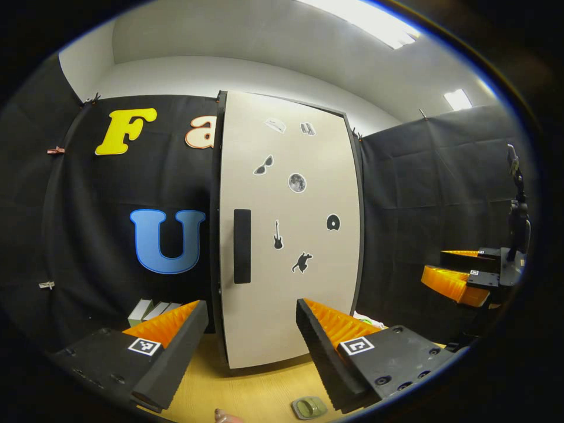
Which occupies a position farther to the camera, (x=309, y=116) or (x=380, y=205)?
(x=380, y=205)

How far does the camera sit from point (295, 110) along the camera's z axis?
1.481 feet

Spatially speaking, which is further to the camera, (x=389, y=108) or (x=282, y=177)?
(x=389, y=108)

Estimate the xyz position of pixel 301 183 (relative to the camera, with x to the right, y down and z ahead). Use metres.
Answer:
(0.045, -0.072, 0.425)

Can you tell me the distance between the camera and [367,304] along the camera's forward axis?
3.651 feet

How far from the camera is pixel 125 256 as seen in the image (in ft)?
1.861

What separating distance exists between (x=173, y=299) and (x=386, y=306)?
1318 millimetres

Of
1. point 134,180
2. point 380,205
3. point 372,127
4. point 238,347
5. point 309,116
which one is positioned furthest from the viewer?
point 372,127

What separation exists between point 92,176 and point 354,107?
203.8 cm

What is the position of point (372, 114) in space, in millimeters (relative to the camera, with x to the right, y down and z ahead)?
(1007, -1146, 1581)

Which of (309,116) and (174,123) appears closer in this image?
(309,116)

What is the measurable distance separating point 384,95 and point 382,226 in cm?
168.2

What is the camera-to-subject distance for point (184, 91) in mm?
771

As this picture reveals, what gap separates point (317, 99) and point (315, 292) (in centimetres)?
146.4

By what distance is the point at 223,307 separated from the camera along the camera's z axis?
0.328 m

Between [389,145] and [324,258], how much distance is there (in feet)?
4.238

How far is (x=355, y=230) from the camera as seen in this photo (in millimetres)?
477

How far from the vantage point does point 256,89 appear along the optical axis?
99.4 cm

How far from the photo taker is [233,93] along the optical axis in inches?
15.50

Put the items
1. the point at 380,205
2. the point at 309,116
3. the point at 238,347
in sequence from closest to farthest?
the point at 238,347, the point at 309,116, the point at 380,205

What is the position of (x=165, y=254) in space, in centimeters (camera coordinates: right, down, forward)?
(-48.4, 20.8, 66.5)

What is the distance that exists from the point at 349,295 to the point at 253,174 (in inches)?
17.20

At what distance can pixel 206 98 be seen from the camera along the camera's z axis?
0.827 metres
